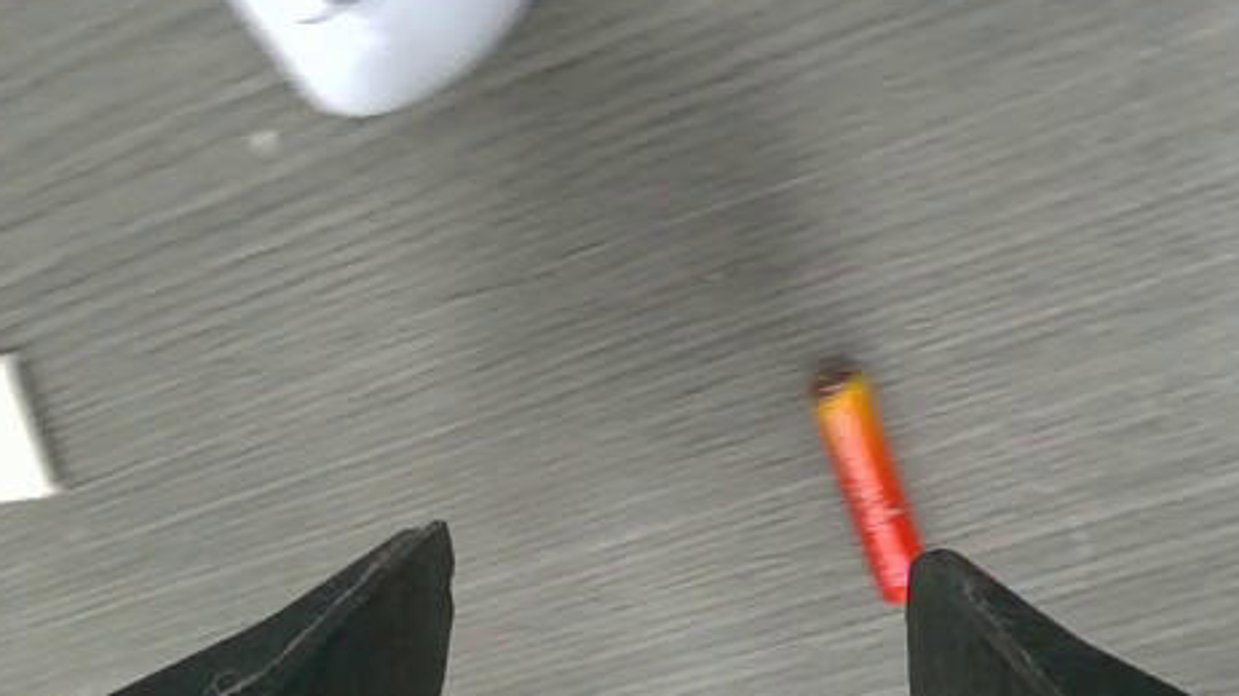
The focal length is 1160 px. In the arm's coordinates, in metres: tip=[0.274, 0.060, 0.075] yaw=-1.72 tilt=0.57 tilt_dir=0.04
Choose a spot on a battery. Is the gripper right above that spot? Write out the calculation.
Battery: at (865, 485)
Going straight down, the gripper lands at: (722, 418)
Gap right in the picture ≈ 0.027 m
Gap up in the picture ≈ -0.009 m
Picture right, in the arm's axes = (cos(yaw), sin(yaw)) = (cos(-1.72), sin(-1.72)) = (-0.149, -0.989)
Picture up, in the arm's axes = (-sin(yaw), cos(yaw)) = (0.989, -0.149)
Move = gap right * picture right + gap up * picture up = 0.027 * (-0.149, -0.989) + (-0.009) * (0.989, -0.149) = (-0.013, -0.025) m
Target = tip + move = (0.274, 0.060) + (-0.013, -0.025) = (0.261, 0.035) m
Distance to move = sqrt((-0.013)^2 + (-0.025)^2) = 0.028 m
Lined up (within 0.02 m)? 0.028 >= 0.02, so no
